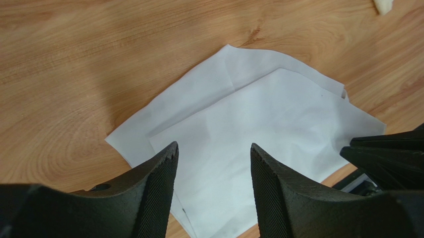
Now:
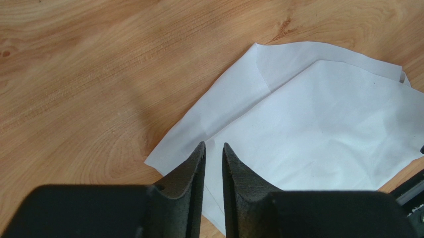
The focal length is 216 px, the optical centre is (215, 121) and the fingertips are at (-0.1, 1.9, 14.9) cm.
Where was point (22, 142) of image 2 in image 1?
out of view
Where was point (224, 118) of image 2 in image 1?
[189, 109]
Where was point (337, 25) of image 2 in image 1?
[298, 41]
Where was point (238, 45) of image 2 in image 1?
[212, 45]
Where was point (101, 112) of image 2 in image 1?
[68, 92]
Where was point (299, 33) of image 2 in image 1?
[266, 42]
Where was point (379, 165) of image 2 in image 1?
[322, 166]
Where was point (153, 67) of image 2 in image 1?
[127, 54]
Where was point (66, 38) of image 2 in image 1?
[37, 11]
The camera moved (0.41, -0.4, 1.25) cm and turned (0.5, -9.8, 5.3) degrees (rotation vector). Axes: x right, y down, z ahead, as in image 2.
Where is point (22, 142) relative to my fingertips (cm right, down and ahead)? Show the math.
Same point in image 1: out of view, so can't triangulate
Depth by eye ~ 14.1 cm
Right of the camera ~ -12.8 cm
Down from the camera ~ 1.4 cm
Offset = (right, down, depth) - fingertips = (-12.8, 1.4, 14.1) - (-0.1, 1.9, 14.9) = (-12.7, -0.5, -0.8) cm
Between the fingers? no
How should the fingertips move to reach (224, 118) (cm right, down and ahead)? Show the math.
Same point in image 1: (189, 109)
Lens distortion: small
Without the rotation = (189, 109) rotated by (-0.5, 9.8, -5.3) degrees = (225, 112)
Parallax in y = 112 - 118 = -6 px, too small to triangulate
Depth by eye ~ 17.2 cm
Right of the camera = (x - centre x) * depth / focal length = (224 - 215) * 17.2 / 216 = 0.7 cm
Down from the camera = (y - centre y) * depth / focal length = (118 - 121) * 17.2 / 216 = -0.2 cm
Offset = (right, down, depth) - fingertips = (0.7, -0.2, 17.2) - (-0.1, 1.9, 14.9) = (0.8, -2.1, 2.3) cm
Between the fingers? no
